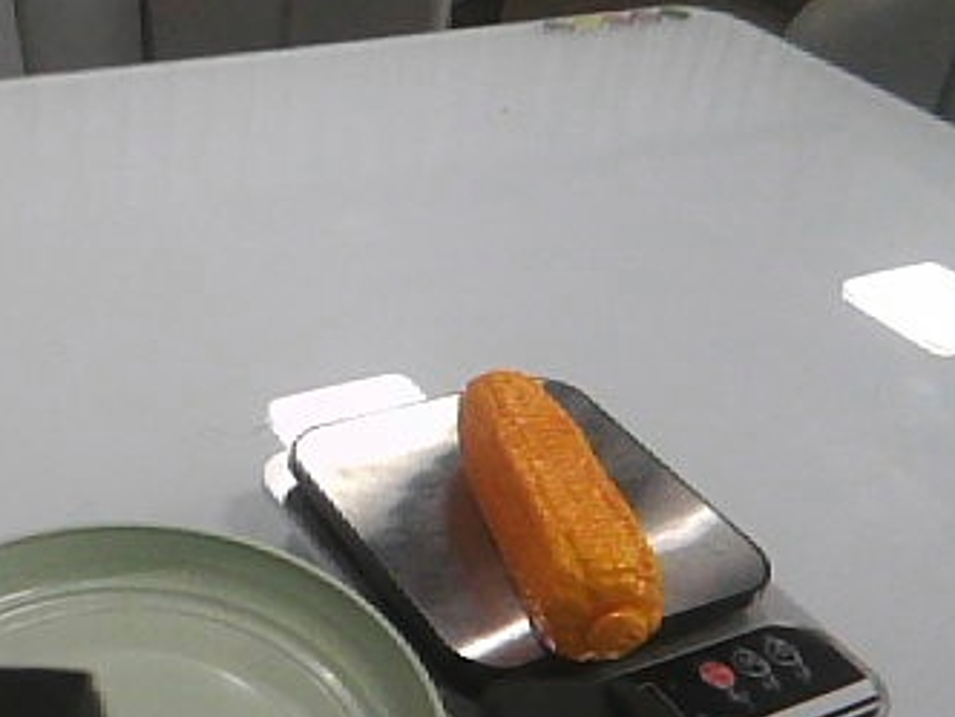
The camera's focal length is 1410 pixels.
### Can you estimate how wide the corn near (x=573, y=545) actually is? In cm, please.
4.4cm

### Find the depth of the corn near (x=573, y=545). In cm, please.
44.2cm

